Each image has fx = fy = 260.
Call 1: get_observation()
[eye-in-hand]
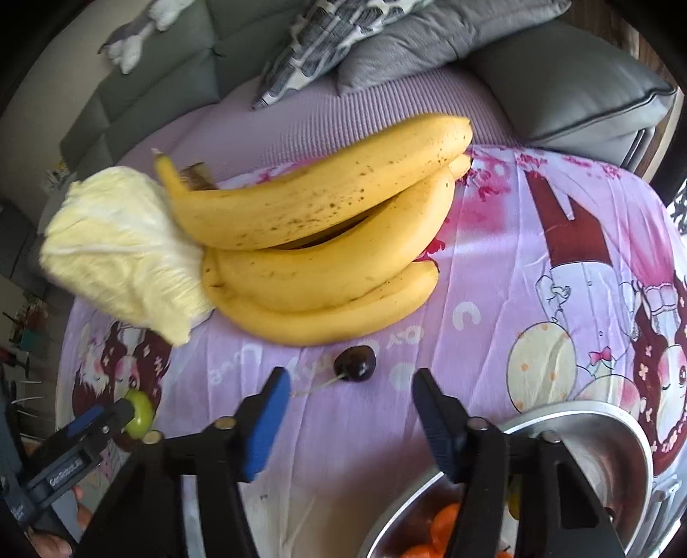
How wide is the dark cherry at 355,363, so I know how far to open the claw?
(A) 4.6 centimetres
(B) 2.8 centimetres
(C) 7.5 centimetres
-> (B)
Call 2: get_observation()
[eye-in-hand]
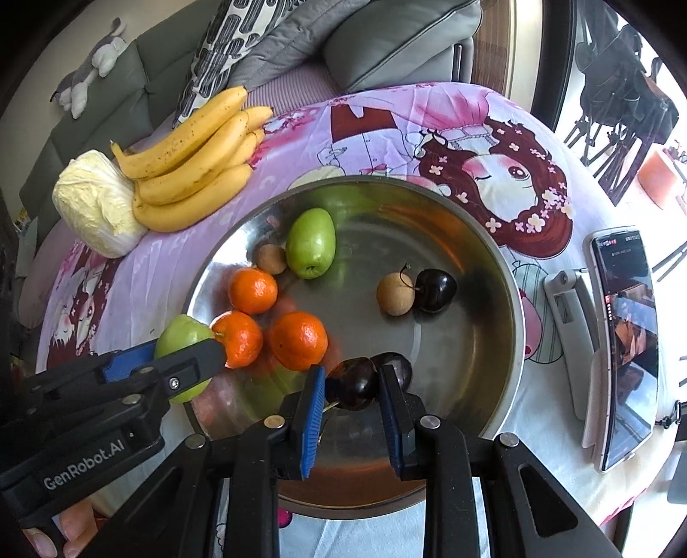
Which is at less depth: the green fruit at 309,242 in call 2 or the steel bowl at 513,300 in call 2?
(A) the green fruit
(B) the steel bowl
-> (B)
